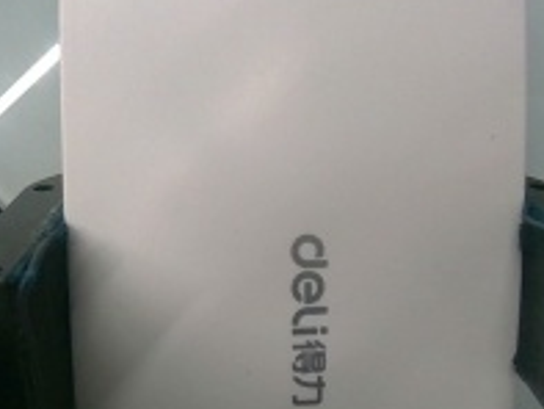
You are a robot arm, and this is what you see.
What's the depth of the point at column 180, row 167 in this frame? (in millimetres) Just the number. 87
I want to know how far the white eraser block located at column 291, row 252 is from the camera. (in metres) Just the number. 0.089
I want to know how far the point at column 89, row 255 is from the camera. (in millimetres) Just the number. 88
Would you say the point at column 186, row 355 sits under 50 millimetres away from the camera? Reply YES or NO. NO
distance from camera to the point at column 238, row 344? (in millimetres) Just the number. 89
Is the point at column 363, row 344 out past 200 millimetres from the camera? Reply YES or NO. NO
